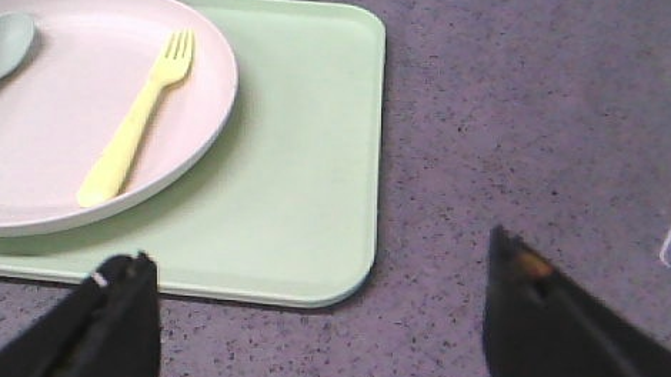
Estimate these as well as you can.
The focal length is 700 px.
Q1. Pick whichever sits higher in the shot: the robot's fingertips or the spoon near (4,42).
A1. The spoon near (4,42).

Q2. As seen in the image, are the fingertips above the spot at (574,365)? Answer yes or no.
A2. Yes.

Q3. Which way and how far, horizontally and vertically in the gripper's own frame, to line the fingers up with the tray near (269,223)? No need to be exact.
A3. Left 2 cm, down 12 cm.

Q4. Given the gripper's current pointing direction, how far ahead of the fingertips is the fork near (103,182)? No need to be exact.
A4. About 25 cm.

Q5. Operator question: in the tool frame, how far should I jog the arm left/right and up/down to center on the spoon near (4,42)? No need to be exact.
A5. Left 21 cm, down 6 cm.

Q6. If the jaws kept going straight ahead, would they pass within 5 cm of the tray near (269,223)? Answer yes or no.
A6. No.

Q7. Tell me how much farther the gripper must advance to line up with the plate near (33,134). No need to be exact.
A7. About 30 cm.

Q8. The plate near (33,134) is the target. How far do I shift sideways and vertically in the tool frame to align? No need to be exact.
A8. Left 17 cm, down 10 cm.

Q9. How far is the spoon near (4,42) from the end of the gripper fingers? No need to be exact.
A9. About 44 cm.

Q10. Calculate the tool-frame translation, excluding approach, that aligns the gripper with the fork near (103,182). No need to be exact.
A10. Left 12 cm, down 10 cm.

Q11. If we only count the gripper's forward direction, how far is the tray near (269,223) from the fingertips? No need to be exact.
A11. About 24 cm.

